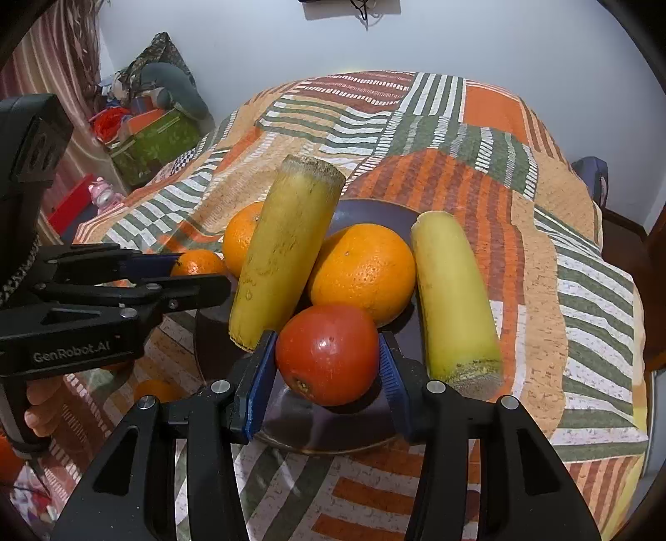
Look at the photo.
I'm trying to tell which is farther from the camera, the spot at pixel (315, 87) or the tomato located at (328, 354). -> The spot at pixel (315, 87)
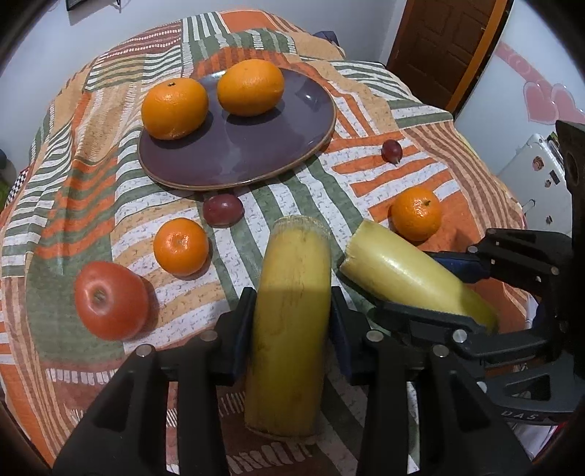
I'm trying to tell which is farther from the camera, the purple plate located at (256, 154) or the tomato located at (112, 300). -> The purple plate
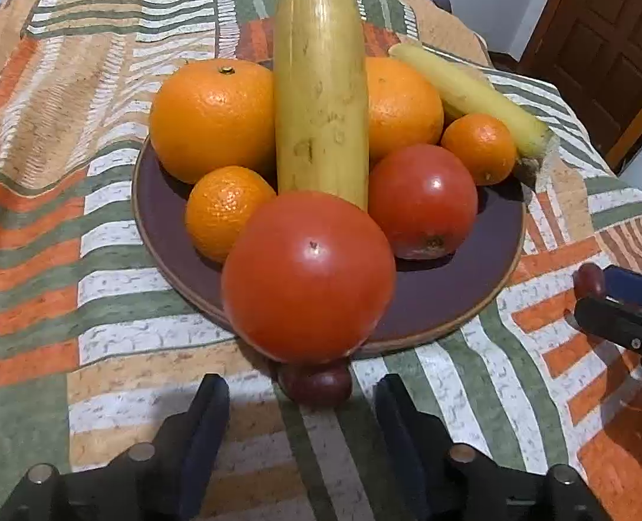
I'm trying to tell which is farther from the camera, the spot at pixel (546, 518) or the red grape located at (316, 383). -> The red grape located at (316, 383)
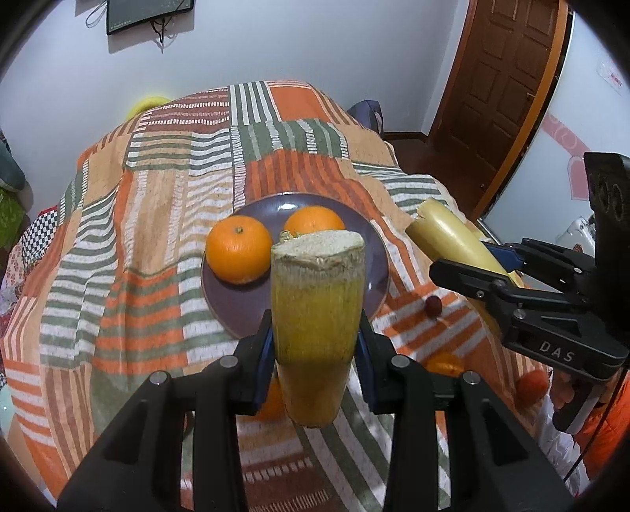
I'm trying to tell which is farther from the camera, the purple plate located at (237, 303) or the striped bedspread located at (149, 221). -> The striped bedspread
